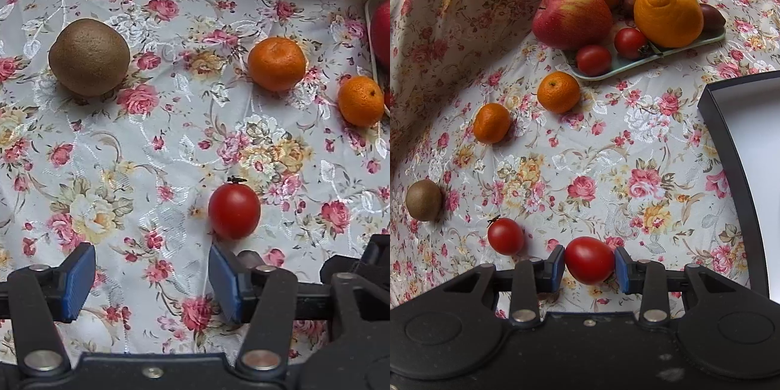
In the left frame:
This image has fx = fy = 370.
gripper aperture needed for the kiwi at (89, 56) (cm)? 5.1 centimeters.
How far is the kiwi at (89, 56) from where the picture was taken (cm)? 22.3 centimeters.
